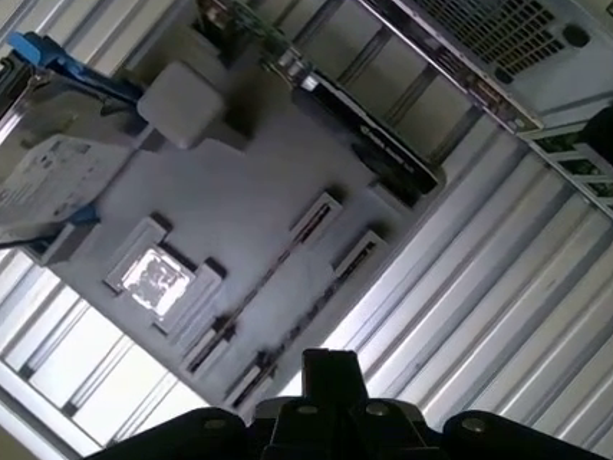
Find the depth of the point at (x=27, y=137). around 9.4 in
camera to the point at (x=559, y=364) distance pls around 15.2 in
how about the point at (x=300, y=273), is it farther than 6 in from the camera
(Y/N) Y
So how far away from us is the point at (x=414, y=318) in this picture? around 15.0 in
